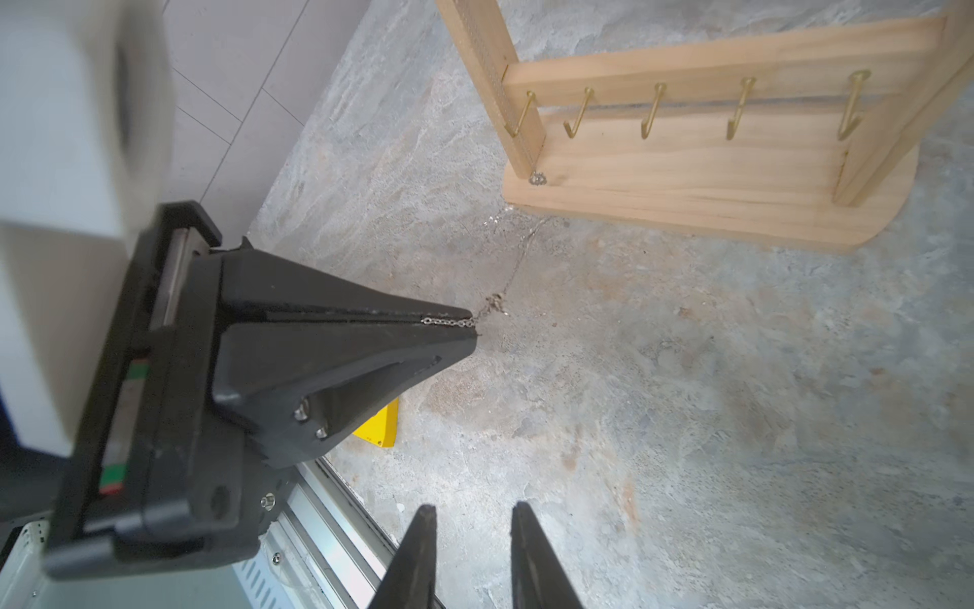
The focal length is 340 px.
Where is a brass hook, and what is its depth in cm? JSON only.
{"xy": [749, 81], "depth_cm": 17.0}
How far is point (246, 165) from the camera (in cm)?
58.0
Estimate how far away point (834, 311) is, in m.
0.203
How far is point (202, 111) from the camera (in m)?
0.515
